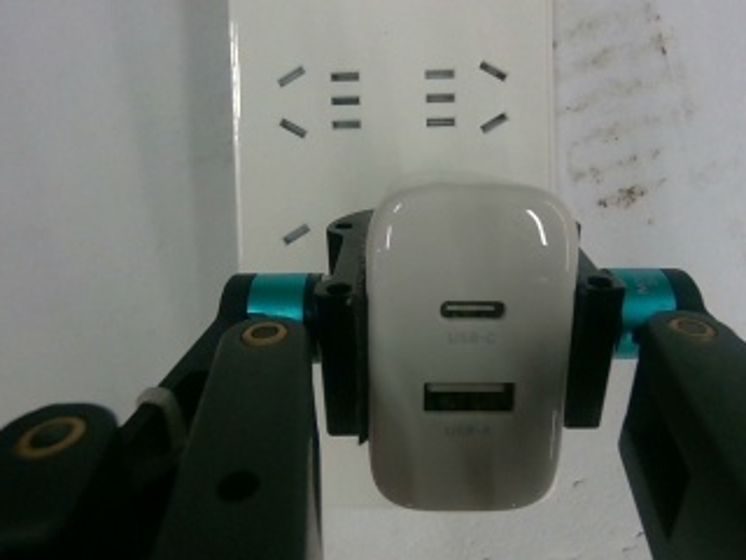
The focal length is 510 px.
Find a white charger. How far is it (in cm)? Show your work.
Pixel: (465, 360)
Endpoints: (472, 185), (472, 509)
Apparent span = 509 − 185 = 324 px
Real span ≈ 5.7 cm
Distance = focal length × real span ÷ apparent span = 510 × 5.7 ÷ 324 = 9.0 cm
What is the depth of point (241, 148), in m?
0.136
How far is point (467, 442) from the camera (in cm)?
8.9
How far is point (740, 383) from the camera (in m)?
0.064
